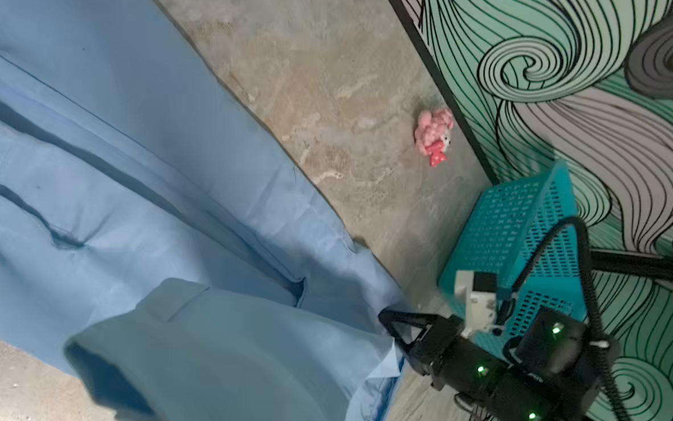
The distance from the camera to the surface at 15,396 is 23.2 centimeters.
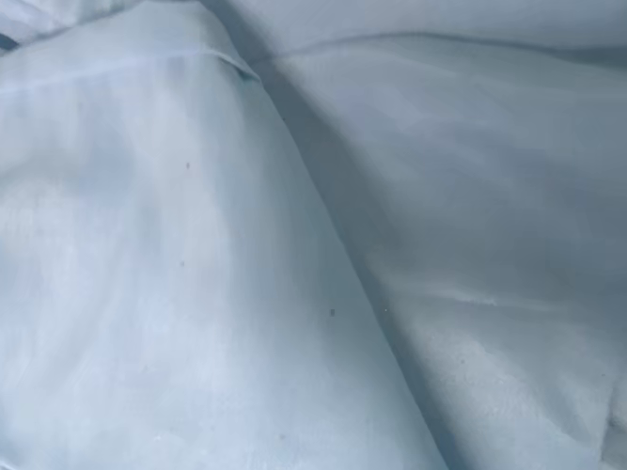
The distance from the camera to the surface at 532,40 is 22.9 centimeters.
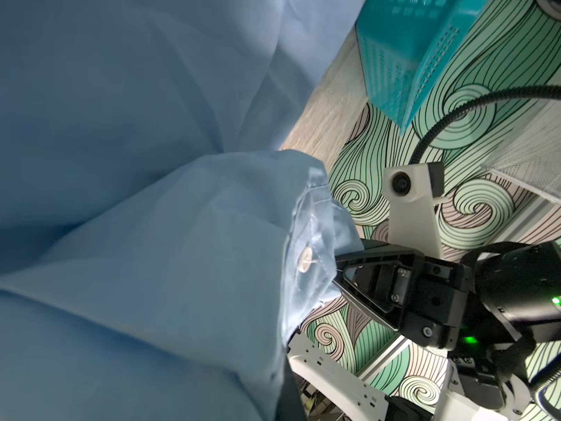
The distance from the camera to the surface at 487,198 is 60.0 centimeters.
